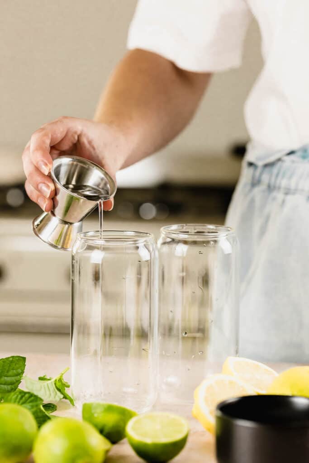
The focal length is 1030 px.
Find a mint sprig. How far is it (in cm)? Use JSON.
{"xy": [49, 387], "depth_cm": 83.3}
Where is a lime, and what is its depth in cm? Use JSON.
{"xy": [108, 419], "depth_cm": 74.7}
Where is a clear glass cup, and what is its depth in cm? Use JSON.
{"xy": [196, 306], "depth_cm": 88.0}
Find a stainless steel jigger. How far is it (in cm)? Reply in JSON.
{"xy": [72, 199], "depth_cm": 85.8}
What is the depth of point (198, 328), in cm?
88.4
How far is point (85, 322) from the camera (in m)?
0.851
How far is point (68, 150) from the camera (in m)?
0.970
